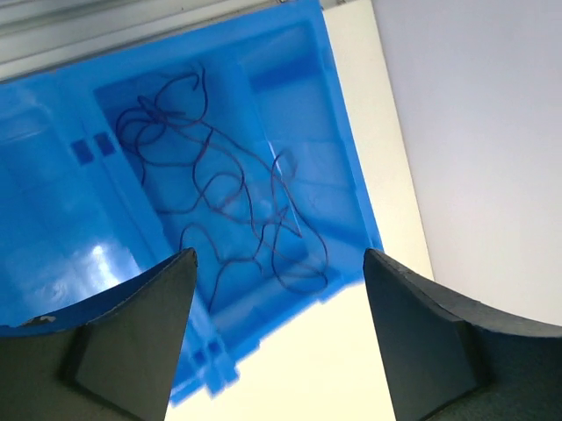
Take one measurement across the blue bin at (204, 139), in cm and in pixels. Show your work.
Physical size ~ 20.8 cm
Edges: (130, 48), (218, 391)
Size in the image = sqrt((218 - 130)**2 + (391 - 48)**2) = 354 px
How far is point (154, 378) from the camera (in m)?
0.10
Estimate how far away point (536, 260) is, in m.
0.34
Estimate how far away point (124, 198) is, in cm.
17.6
